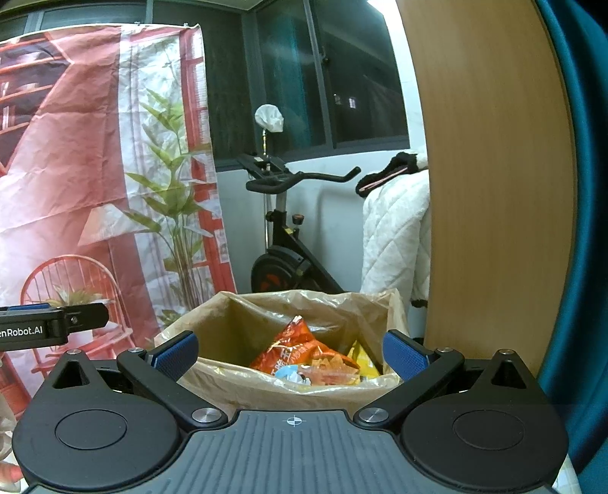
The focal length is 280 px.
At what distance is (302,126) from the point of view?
167.8cm

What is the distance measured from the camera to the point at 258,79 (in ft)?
5.57

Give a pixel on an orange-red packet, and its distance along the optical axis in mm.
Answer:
(293, 352), 401 mm

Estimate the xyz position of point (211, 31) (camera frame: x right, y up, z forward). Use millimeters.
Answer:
(-587, 1625, 1427)

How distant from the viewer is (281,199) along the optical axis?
1382 mm

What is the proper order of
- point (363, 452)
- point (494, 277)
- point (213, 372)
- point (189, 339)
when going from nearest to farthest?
1. point (363, 452)
2. point (189, 339)
3. point (213, 372)
4. point (494, 277)

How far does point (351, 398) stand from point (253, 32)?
7.530ft

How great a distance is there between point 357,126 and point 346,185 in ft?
1.15

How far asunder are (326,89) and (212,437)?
1.78 m

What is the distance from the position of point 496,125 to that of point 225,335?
0.65 m

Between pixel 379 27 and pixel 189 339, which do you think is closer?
pixel 189 339

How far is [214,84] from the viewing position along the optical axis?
5.139ft

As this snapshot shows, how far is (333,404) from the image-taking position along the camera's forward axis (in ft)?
0.81

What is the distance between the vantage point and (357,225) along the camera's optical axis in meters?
1.48

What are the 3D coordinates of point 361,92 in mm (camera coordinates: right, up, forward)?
(360, 940, 1319)

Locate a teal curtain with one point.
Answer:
(585, 228)

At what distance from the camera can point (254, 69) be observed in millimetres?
1668

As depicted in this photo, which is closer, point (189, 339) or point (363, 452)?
point (363, 452)

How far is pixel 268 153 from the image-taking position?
1.82m
